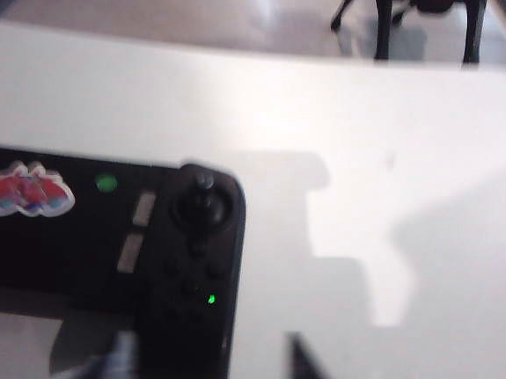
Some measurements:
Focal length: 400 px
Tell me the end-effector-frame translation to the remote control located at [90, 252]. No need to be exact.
Go 6 centimeters left, 4 centimeters down and 8 centimeters forward.

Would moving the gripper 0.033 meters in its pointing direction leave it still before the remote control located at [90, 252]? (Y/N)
Y

